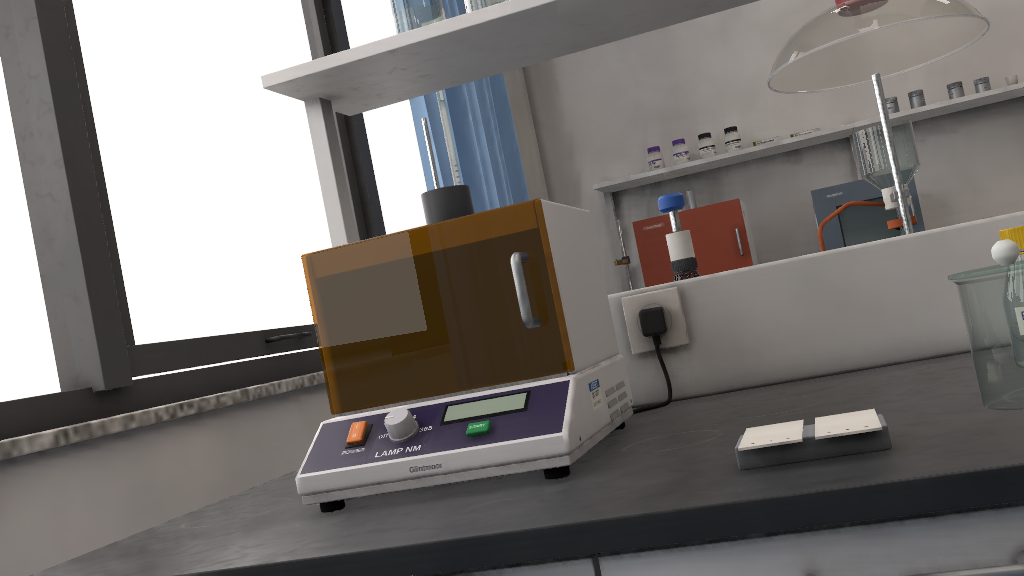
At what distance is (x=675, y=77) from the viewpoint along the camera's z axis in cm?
435.5

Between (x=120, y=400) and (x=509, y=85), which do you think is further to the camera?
(x=509, y=85)

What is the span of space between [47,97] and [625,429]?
111.3 cm

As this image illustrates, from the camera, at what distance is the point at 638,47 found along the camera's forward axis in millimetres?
4401

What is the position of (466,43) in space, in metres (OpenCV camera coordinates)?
(-0.068, -0.365, 1.456)

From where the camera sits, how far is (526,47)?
60.63 inches

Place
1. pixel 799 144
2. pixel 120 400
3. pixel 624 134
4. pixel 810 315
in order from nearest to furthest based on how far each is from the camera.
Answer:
pixel 810 315
pixel 120 400
pixel 799 144
pixel 624 134

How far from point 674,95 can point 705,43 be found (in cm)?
26.0

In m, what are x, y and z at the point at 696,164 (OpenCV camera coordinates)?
(0.771, -0.516, 4.070)

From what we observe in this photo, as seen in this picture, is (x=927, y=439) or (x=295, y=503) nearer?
(x=927, y=439)

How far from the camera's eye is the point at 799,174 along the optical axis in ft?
13.80

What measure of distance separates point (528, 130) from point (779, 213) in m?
1.18

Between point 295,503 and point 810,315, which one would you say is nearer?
point 295,503

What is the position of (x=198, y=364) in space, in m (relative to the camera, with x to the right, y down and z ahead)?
(-0.606, 0.148, 1.882)

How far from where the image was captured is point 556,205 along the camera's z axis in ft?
3.56

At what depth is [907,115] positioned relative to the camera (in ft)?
12.59

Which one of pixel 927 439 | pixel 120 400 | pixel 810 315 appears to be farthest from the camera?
pixel 120 400

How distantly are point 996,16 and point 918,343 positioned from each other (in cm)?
324.1

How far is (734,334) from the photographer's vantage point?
1.38m

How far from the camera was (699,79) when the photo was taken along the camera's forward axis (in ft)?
14.19

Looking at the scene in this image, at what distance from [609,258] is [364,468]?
353.9 cm

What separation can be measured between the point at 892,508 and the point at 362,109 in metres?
1.27

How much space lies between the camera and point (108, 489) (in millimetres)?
1522
